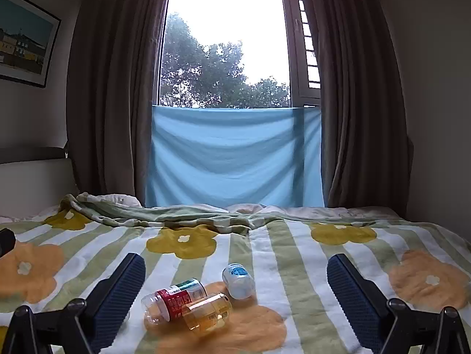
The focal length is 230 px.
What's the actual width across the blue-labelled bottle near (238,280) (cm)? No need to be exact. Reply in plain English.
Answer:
Looks like 6 centimetres.
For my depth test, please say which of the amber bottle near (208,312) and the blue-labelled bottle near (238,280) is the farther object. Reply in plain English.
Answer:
The blue-labelled bottle is further away.
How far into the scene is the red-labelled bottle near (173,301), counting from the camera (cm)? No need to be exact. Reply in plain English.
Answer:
36 centimetres.
